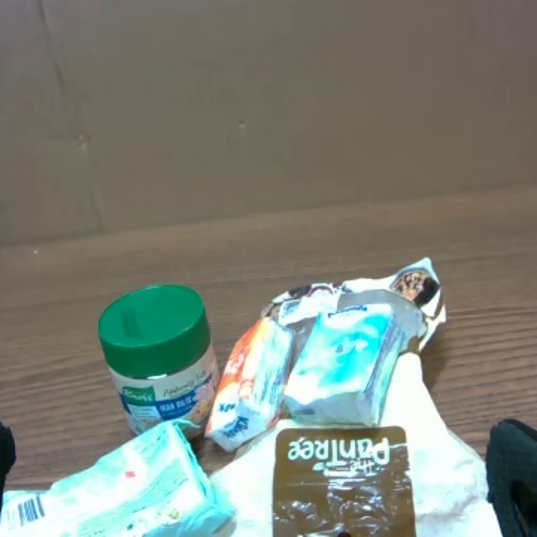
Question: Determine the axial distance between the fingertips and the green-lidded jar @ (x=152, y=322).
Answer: About 174 mm.

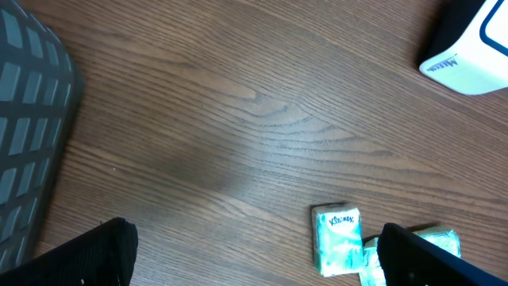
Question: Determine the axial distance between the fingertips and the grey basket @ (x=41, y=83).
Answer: About 113 mm.

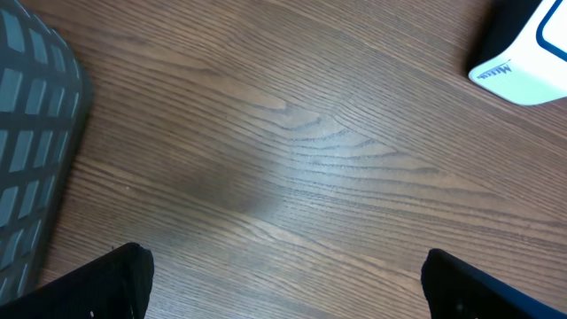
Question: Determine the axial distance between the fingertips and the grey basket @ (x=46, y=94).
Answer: About 113 mm.

